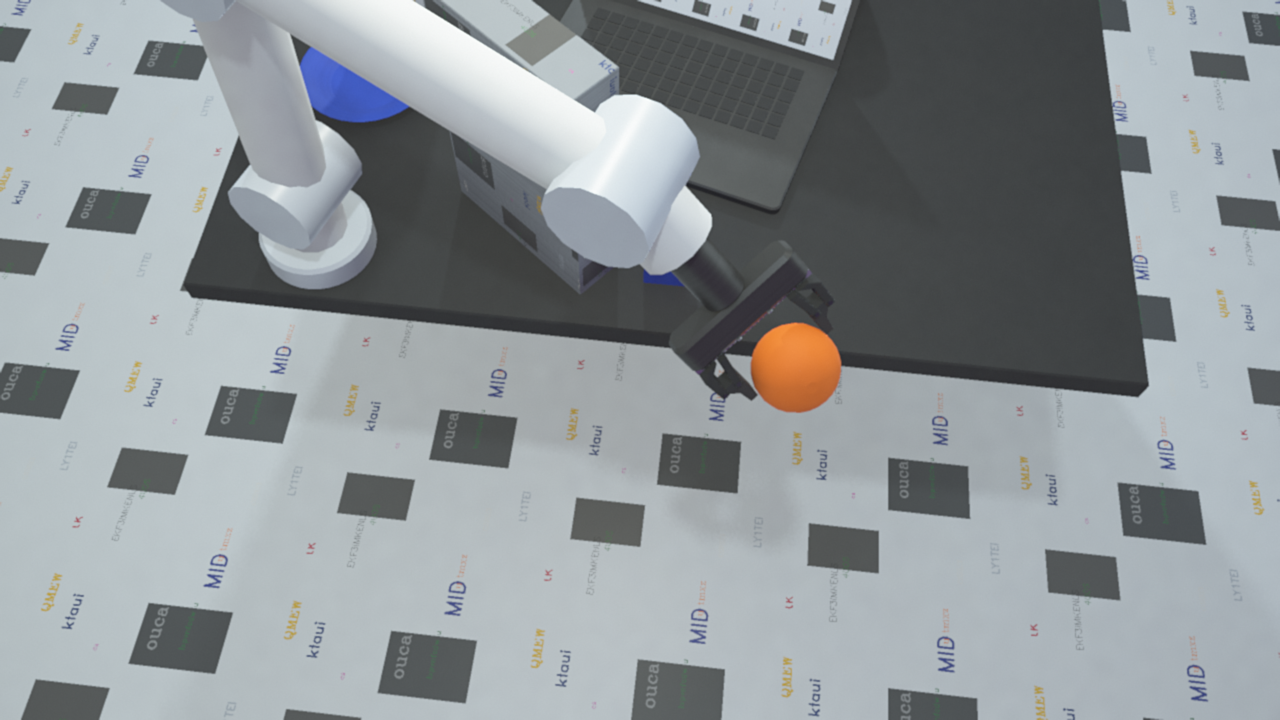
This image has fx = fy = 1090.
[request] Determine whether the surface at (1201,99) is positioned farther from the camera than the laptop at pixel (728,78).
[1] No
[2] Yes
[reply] 2
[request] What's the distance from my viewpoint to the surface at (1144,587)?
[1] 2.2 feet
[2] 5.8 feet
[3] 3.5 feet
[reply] 2
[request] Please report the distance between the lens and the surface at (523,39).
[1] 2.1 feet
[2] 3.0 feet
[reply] 2
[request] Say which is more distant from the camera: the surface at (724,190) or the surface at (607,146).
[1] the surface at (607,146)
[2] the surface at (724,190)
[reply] 2
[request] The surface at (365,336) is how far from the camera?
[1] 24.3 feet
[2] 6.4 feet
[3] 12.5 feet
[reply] 2
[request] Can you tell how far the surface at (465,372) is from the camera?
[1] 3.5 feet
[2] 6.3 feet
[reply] 2
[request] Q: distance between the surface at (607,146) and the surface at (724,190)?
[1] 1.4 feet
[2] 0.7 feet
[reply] 1
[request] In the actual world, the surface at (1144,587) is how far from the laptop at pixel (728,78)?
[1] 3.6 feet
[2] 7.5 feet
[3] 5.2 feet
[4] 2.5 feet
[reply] 1
